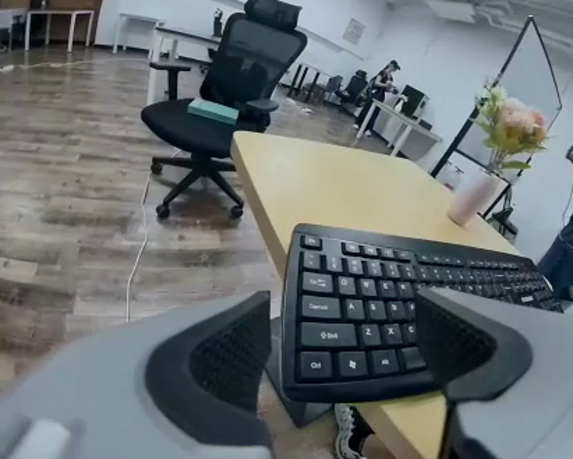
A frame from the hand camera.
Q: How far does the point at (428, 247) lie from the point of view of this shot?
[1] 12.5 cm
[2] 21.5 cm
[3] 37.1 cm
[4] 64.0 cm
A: [2]
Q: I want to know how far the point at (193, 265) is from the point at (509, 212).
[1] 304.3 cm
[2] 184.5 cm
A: [1]
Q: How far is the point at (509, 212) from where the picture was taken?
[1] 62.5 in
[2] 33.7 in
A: [1]
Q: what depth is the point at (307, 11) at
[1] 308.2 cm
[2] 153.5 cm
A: [1]
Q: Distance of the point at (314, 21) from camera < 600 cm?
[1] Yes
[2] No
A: [1]
